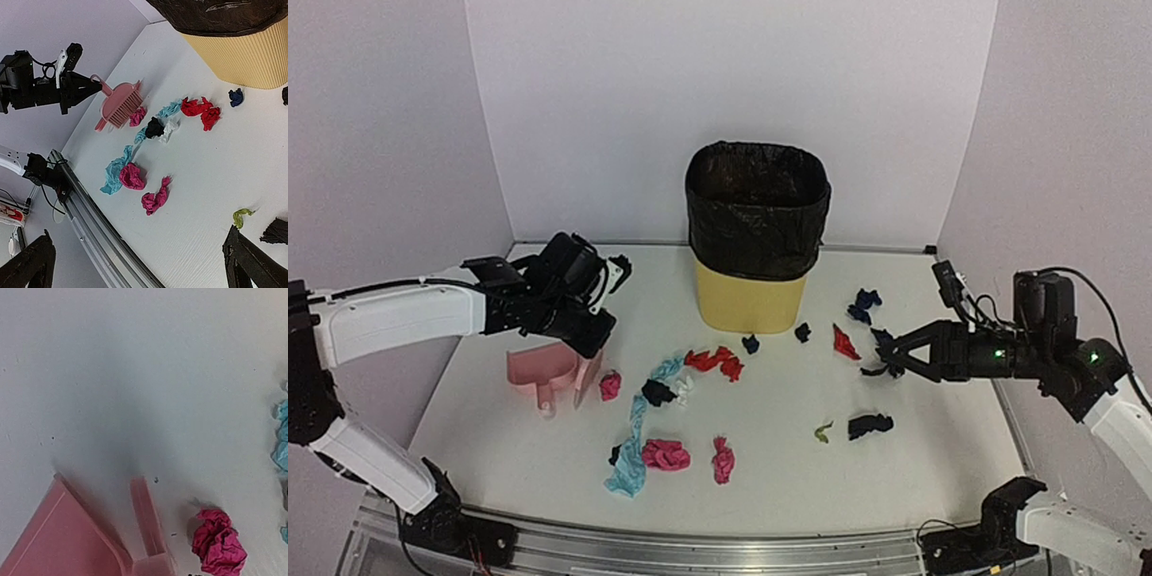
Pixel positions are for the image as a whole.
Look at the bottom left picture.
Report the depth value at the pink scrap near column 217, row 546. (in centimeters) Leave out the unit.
21.7
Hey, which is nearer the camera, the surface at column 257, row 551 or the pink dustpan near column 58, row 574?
surface at column 257, row 551
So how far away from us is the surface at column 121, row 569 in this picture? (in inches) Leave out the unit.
9.7
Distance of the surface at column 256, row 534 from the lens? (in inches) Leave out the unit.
8.8
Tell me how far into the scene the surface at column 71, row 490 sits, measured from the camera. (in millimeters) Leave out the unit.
281
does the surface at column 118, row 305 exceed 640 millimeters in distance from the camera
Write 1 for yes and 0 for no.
0
